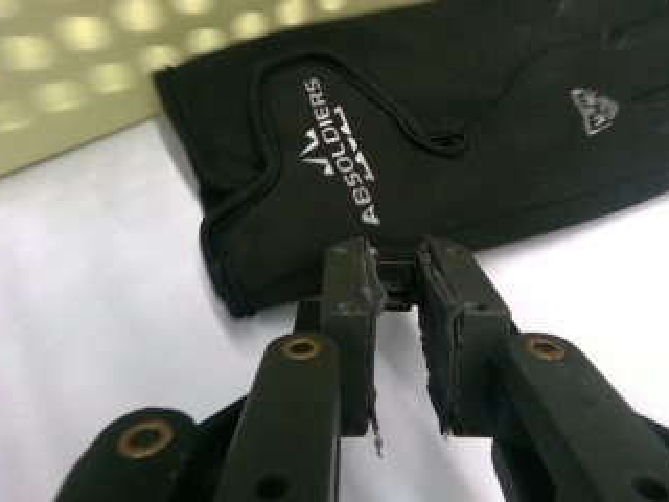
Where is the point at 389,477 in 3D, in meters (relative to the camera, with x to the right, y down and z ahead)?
(0.013, 0.051, 0.102)

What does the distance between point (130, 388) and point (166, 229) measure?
0.044 metres

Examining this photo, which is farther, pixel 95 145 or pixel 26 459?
pixel 95 145

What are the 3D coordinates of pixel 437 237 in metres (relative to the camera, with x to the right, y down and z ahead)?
(0.023, -0.003, 0.100)

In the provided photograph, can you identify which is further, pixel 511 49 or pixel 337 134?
pixel 511 49

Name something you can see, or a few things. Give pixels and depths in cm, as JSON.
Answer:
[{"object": "black glove", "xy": [456, 126], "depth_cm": 11.6}, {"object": "basket", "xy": [28, 95], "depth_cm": 12.6}]

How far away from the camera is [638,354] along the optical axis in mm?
113

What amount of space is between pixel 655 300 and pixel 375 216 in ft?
0.272

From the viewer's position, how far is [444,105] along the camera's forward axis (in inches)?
4.70

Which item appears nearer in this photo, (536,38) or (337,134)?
(337,134)

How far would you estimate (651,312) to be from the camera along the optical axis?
0.117 meters

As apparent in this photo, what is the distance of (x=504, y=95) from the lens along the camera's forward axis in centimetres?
12.1

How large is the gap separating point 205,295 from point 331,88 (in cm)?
6.3

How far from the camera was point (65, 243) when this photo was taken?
12.9cm

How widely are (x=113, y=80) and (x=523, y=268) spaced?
0.127 metres

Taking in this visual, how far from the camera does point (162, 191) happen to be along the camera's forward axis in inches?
5.37

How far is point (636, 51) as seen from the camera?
13.4 centimetres

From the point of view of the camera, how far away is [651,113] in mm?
119
